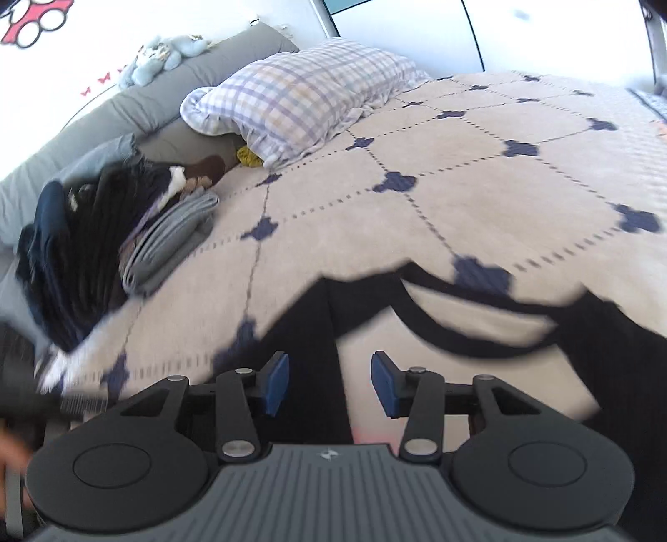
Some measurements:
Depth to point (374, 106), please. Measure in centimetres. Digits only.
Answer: 74
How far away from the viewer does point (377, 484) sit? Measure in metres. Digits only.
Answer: 0.05
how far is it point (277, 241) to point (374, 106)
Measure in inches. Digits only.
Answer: 23
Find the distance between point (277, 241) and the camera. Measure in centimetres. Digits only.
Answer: 39
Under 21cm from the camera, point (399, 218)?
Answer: No.
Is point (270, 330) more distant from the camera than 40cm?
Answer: No.
